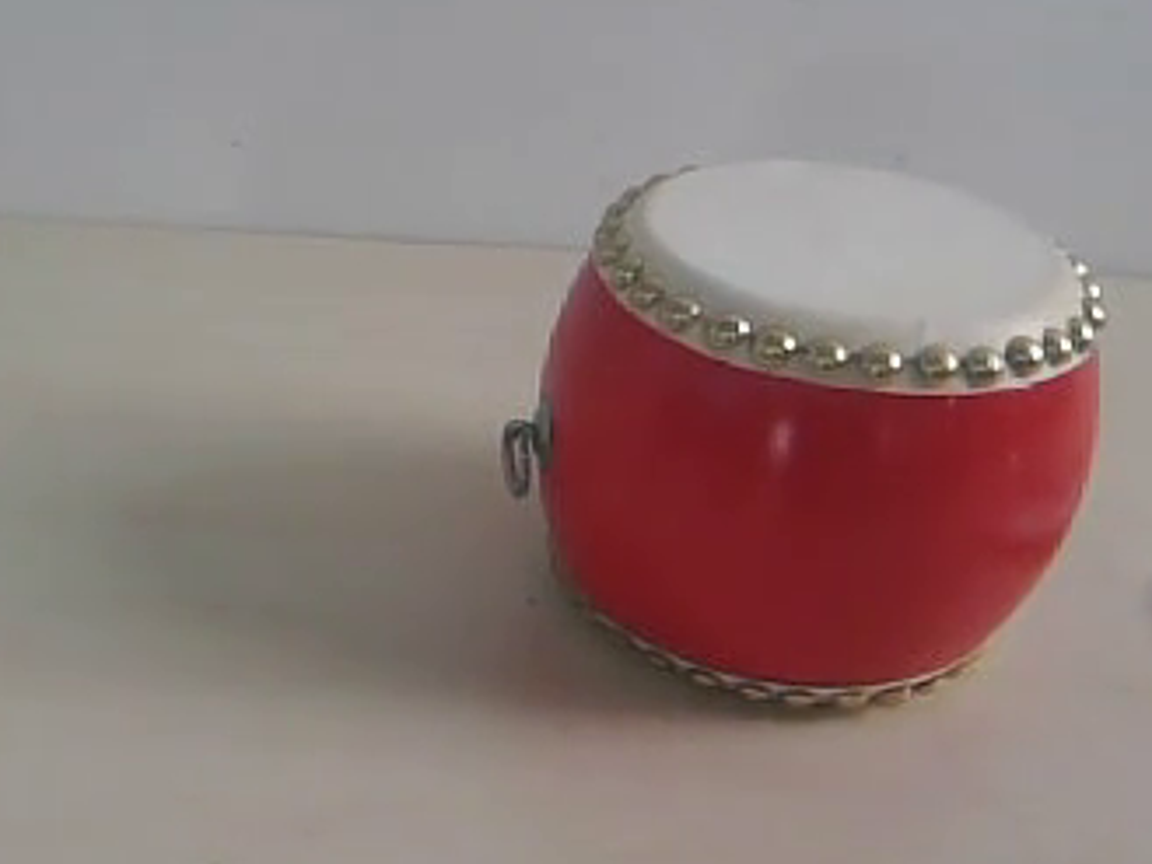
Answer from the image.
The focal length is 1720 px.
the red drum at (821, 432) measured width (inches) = 5.3
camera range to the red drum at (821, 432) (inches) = 15.1
